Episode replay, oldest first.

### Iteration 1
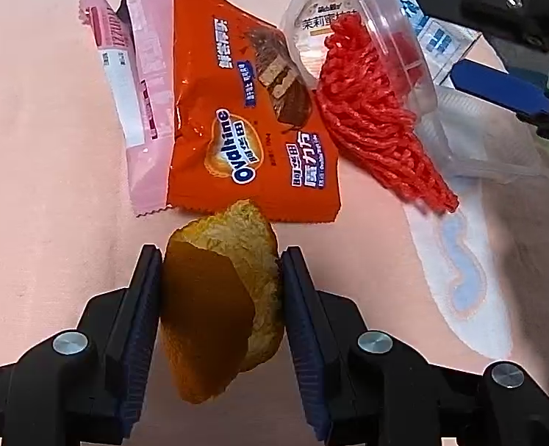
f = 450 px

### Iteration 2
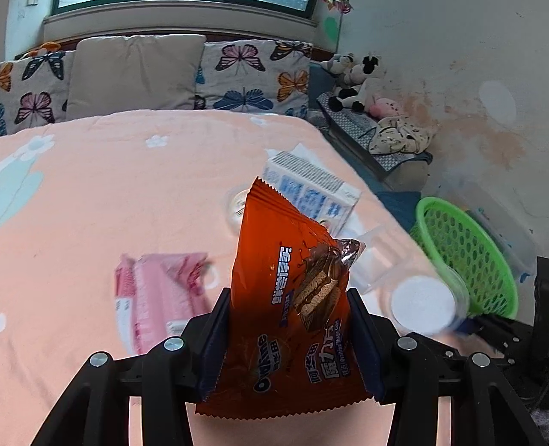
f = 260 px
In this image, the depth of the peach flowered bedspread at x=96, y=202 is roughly 0.267 meters.
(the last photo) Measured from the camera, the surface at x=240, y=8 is 1.398 meters away.
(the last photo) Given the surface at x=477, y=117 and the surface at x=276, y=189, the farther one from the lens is the surface at x=477, y=117.
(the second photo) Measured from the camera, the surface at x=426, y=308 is 0.256 meters away.
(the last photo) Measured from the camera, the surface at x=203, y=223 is 0.284 meters away.
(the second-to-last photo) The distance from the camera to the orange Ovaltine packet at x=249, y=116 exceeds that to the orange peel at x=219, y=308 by 0.087 meters.
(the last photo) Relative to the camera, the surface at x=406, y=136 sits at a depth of 0.970 meters.
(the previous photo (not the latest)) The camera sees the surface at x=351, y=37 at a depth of 0.194 meters.
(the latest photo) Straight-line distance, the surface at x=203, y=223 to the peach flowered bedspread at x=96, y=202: 0.142 meters.
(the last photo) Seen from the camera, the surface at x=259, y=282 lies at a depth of 0.097 meters.
